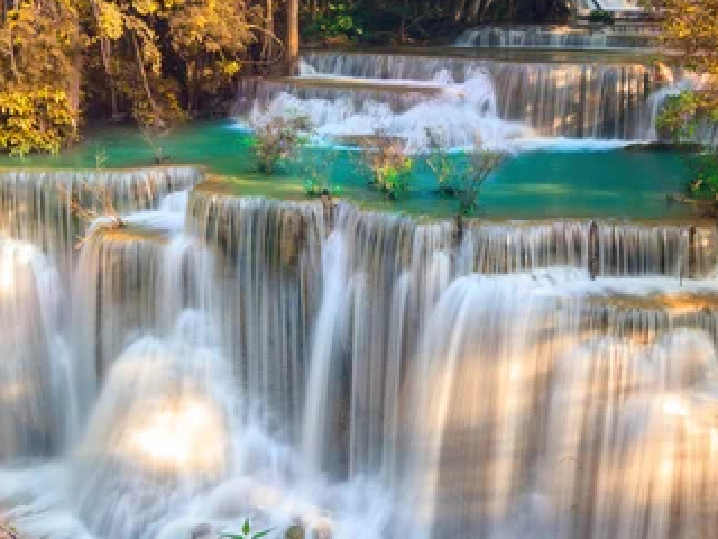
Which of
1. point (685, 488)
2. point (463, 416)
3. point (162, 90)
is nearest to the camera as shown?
point (685, 488)

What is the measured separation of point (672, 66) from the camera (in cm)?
1357

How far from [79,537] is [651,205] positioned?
739 cm

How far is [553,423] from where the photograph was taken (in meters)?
7.89

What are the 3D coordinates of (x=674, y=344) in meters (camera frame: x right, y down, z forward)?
(2.81, 0.67, 7.51)

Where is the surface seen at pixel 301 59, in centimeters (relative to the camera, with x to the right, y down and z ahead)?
(-111, -417, 1773)

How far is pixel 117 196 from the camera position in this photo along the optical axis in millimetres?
11551

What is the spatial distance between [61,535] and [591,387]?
18.8 feet

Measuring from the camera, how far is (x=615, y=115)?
45.2ft

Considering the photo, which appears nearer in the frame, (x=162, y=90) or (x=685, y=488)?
(x=685, y=488)

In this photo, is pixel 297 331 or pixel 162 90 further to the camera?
pixel 162 90

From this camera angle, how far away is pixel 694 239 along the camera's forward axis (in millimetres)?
8578

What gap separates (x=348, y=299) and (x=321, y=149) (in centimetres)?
425

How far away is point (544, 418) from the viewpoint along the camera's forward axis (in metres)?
7.99

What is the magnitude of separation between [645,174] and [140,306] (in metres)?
6.83

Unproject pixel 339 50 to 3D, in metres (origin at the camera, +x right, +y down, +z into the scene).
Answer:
(-0.37, -4.49, 18.26)

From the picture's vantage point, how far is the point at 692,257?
8.58m

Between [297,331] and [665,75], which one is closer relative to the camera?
[297,331]

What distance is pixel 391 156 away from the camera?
10.8 meters

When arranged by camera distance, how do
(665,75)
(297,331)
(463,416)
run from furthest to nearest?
(665,75), (297,331), (463,416)

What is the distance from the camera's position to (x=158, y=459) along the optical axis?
31.8ft

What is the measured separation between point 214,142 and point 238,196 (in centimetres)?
445

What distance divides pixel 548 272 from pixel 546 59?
27.1ft
